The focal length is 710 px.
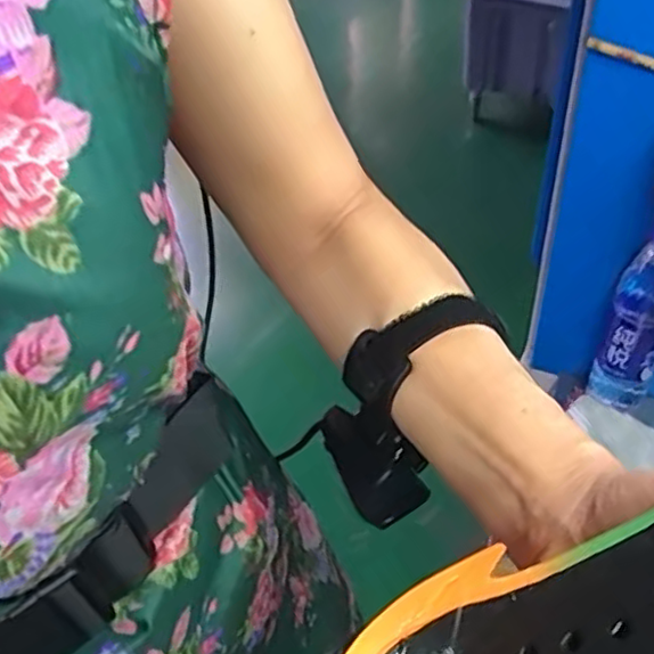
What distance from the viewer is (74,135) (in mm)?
204

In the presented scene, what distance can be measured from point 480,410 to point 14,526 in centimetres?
16.6

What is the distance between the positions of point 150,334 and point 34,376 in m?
0.04

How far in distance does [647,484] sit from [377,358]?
147mm

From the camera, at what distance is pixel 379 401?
33.0 centimetres

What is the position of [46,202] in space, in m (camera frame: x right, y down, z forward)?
(-0.067, -0.028, 0.196)

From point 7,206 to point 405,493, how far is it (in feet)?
0.72

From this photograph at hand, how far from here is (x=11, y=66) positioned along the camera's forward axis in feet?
0.63

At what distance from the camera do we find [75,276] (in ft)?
0.67

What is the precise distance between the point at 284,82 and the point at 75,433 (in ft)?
0.54

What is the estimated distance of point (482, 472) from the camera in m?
0.27

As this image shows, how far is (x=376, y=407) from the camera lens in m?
0.33

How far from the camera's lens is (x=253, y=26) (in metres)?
0.29

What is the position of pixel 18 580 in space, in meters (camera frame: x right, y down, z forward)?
(-0.094, 0.081, 0.232)

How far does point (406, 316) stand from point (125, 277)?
0.469 feet

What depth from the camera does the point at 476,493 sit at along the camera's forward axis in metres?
0.28

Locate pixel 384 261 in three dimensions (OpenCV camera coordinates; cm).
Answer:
(2.9, -2.9, 34.5)

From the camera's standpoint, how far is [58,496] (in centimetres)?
22.9
